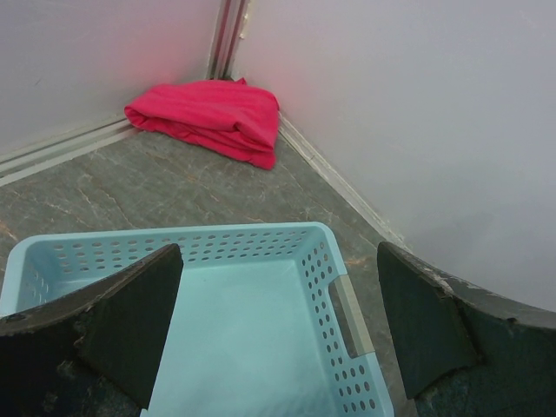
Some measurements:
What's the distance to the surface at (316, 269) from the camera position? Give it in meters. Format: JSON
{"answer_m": 0.392}
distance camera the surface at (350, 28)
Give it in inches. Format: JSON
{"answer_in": 16.8}
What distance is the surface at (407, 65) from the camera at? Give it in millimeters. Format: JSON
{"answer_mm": 399}
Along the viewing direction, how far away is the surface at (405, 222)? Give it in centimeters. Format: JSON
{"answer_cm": 49.3}
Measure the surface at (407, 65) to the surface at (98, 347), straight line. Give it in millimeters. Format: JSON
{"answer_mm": 423}
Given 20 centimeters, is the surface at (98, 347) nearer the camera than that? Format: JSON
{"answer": true}
